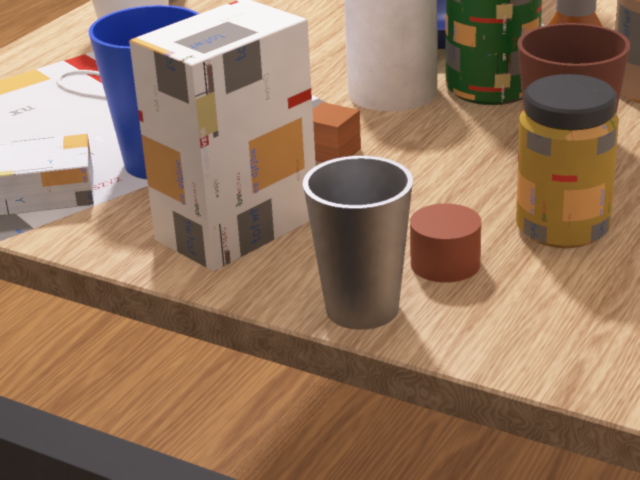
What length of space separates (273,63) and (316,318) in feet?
0.564

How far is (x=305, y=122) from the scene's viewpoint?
91.2 cm

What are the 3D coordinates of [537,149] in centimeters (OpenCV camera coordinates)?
(14.4, -6.0, 87.0)

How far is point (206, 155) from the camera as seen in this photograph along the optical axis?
0.856m

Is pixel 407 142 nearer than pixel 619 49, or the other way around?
pixel 619 49

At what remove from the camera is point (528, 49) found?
969 mm

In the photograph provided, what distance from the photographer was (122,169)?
1.037 metres

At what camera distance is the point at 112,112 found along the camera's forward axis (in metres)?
1.001

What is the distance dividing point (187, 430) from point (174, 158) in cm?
91.5

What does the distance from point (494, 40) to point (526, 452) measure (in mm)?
745

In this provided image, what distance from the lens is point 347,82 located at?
1133 mm

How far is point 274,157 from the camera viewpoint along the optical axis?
902mm

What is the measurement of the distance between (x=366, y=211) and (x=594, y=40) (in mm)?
296

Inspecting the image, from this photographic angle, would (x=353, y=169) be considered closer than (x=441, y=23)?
Yes

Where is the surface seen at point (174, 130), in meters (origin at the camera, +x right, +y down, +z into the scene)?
(-0.096, -0.072, 0.864)

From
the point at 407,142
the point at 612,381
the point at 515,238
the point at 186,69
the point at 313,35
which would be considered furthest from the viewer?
the point at 313,35

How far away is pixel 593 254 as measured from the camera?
2.939 feet
